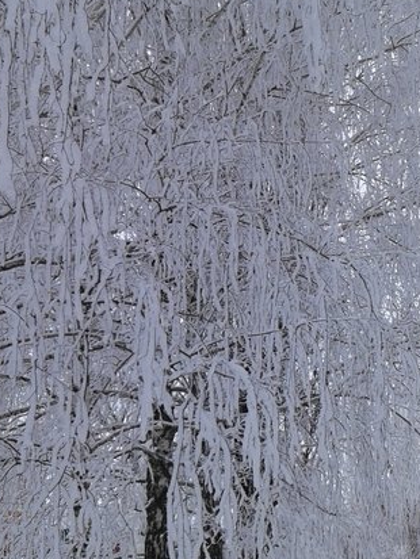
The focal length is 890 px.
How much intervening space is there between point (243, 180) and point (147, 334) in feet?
6.76

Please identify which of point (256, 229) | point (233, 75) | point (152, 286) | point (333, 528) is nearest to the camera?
point (152, 286)

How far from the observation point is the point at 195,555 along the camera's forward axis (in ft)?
14.0

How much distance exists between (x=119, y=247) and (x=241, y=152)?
5.00 ft

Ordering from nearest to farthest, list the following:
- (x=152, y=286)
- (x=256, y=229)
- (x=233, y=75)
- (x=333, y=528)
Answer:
(x=152, y=286)
(x=256, y=229)
(x=233, y=75)
(x=333, y=528)

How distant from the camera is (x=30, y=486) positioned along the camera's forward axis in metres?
5.42

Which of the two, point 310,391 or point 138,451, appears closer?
point 310,391

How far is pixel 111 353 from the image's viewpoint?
603cm

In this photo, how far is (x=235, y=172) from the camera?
19.2 ft

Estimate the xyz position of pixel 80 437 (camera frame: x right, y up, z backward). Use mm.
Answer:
(-596, -729, -4098)

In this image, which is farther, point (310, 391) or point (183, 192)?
point (310, 391)

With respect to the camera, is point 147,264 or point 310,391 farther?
point 310,391

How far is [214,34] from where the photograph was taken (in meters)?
6.15

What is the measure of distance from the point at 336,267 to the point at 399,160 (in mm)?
3549

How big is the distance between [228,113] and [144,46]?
902mm

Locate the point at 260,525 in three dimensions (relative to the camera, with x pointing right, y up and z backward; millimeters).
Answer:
(269, -1309, -4752)

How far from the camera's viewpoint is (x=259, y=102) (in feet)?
20.3

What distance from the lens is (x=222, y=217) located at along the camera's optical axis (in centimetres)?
523

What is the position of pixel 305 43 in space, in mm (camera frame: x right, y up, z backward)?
(333, 823, -3104)

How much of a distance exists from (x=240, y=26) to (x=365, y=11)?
0.98 meters

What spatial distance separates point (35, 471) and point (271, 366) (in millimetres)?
1718

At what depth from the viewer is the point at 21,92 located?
339 cm

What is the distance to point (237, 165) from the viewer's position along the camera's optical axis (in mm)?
5744
